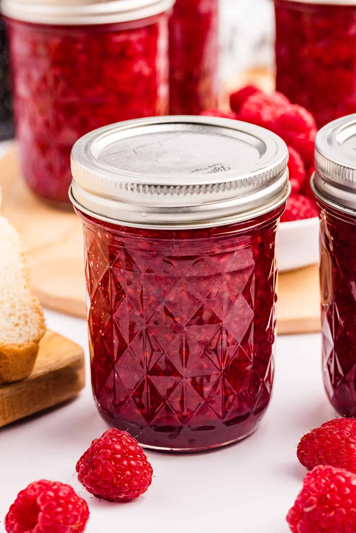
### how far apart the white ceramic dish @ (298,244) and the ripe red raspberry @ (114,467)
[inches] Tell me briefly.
Close to 6.5 in.

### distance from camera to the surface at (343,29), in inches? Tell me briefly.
It's roughly 25.5 in from the lens.

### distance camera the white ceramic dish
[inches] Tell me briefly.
Depth: 21.8 in.

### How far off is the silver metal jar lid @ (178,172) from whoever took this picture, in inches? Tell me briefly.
Roughly 17.0 in.

